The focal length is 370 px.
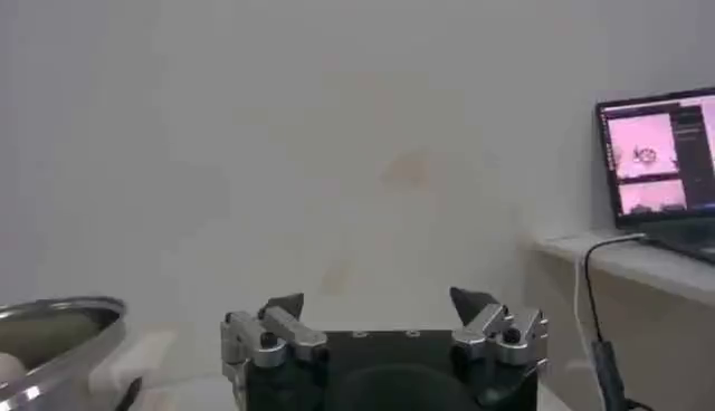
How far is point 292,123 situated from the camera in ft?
2.15

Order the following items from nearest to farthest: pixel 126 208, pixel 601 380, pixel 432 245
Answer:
1. pixel 601 380
2. pixel 126 208
3. pixel 432 245

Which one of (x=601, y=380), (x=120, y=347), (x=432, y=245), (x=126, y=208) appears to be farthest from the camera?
(x=432, y=245)

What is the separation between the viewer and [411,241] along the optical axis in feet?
2.34

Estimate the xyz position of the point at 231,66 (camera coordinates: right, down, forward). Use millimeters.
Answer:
(-223, -250, 628)

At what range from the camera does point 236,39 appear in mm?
626

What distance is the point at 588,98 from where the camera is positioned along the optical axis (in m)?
0.76

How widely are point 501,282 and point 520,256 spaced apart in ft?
0.22

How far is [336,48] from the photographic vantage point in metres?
0.66

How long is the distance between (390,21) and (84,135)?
1.851ft

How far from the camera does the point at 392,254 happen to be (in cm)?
70.8

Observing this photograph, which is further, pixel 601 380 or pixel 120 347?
pixel 601 380

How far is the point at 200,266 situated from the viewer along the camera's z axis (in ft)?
2.10

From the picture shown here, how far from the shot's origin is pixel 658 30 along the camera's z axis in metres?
0.78

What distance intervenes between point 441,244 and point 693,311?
487 millimetres

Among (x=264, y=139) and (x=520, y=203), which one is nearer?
(x=264, y=139)

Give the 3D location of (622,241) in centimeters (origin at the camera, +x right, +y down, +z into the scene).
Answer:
(47.6, 5.6, 65.2)

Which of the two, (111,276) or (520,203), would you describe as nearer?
(111,276)

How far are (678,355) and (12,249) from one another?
121.0 cm

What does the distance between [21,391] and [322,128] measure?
0.53 m

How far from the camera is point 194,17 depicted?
0.61 metres

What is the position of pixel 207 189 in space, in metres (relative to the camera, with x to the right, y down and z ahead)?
(-0.267, -0.037, 0.634)

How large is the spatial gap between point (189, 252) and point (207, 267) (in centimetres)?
4.0
